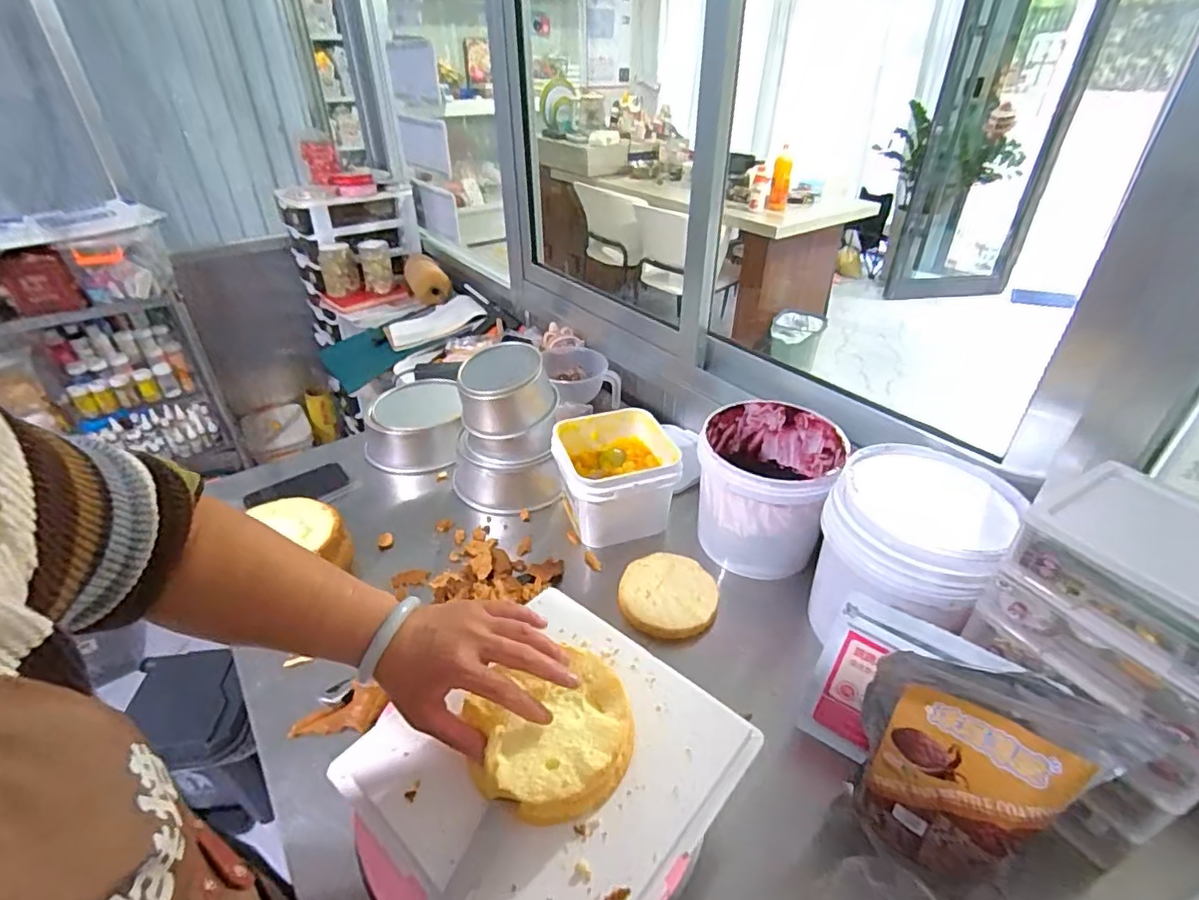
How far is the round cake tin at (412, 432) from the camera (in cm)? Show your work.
Opposite edges: (364, 428), (461, 428)
Physical span ≈ 18.2 cm
Apparent span = 461 - 364 = 97 px
Focal length ≈ 580 px
Depth = focal length × physical span / apparent span = 580 × 18.2 / 97 = 108.8 cm
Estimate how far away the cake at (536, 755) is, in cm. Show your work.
Opposite edges: (561, 644), (561, 823)
Physical span ≈ 14.8 cm
Apparent span = 823 - 644 = 179 px
Depth = focal length × physical span / apparent span = 580 × 14.8 / 179 = 48.0 cm
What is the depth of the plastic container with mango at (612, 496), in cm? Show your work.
Opposite edges: (616, 410), (616, 545)
Physical span ≈ 21.2 cm
Apparent span = 545 - 410 = 135 px
Depth = focal length × physical span / apparent span = 580 × 21.2 / 135 = 91.1 cm
